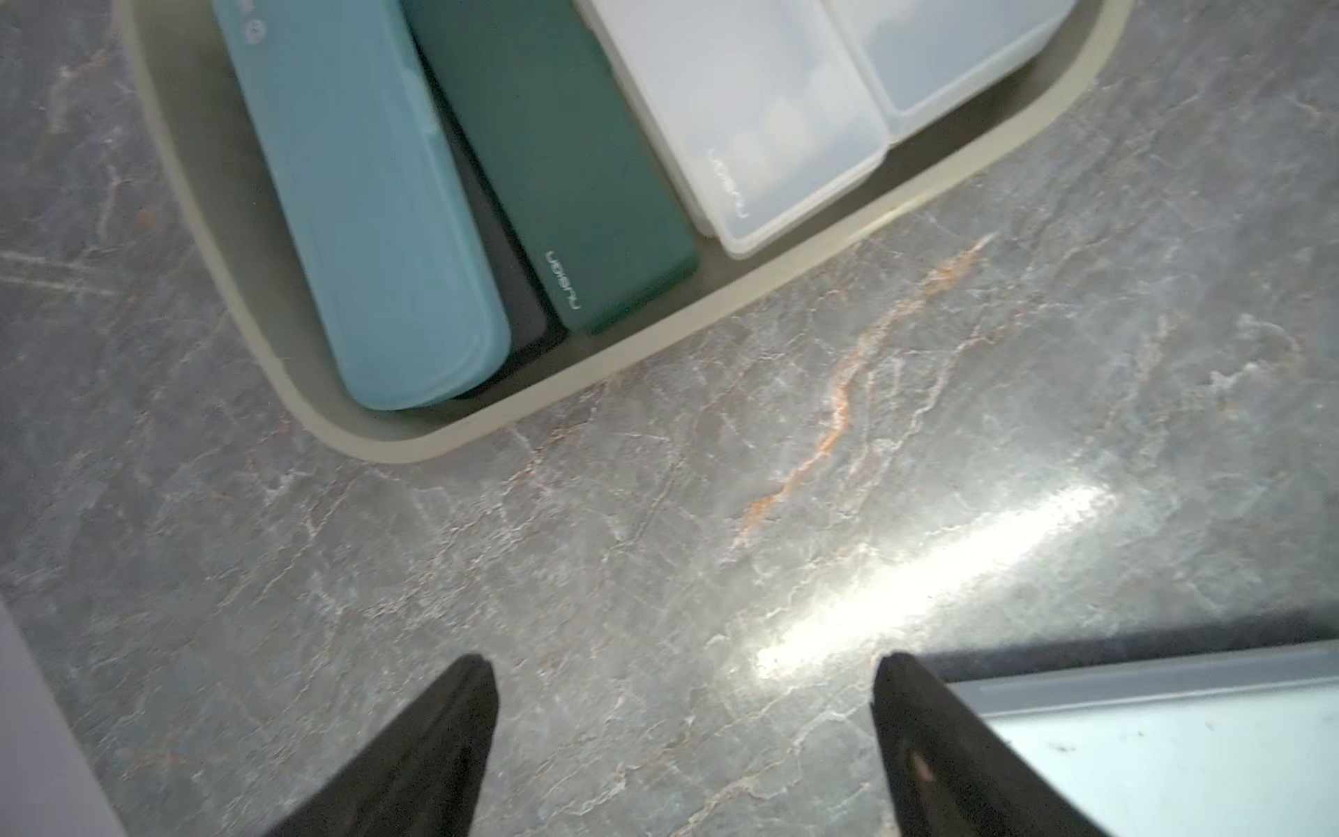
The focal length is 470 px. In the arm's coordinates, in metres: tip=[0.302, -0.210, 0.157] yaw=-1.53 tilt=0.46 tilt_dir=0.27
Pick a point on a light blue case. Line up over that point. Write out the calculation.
Light blue case: at (346, 123)
Spot straight below the gripper: (705, 512)
Gap right in the picture ≈ -0.148 m
Gap up in the picture ≈ 0.163 m
Picture right, in the arm's axes = (cos(yaw), sin(yaw)) = (cos(-1.53), sin(-1.53)) = (0.041, -0.999)
Picture up, in the arm's axes = (-sin(yaw), cos(yaw)) = (0.999, 0.041)
Move = gap right · picture right + gap up · picture up = -0.148 · (0.041, -0.999) + 0.163 · (0.999, 0.041) = (0.157, 0.155) m
Target = tip + move = (0.302, -0.210) + (0.157, 0.155) = (0.459, -0.055) m
Distance to move = √(0.157² + 0.155²) = 0.221 m
Lined up to begin with (within 0.02 m)? 0.221 ≥ 0.02, so no
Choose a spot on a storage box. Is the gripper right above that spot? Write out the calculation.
Storage box: at (174, 42)
Spot straight below the gripper: (705, 512)
Gap right in the picture ≈ -0.224 m
Gap up in the picture ≈ 0.198 m
Picture right, in the arm's axes = (cos(yaw), sin(yaw)) = (cos(-1.53), sin(-1.53)) = (0.041, -0.999)
Picture up, in the arm's axes = (-sin(yaw), cos(yaw)) = (0.999, 0.041)
Move = gap right · picture right + gap up · picture up = -0.224 · (0.041, -0.999) + 0.198 · (0.999, 0.041) = (0.189, 0.232) m
Target = tip + move = (0.302, -0.210) + (0.189, 0.232) = (0.491, 0.022) m
Distance to move = √(0.189² + 0.232²) = 0.299 m
Lined up (within 0.02 m)? 0.299 ≥ 0.02, so no
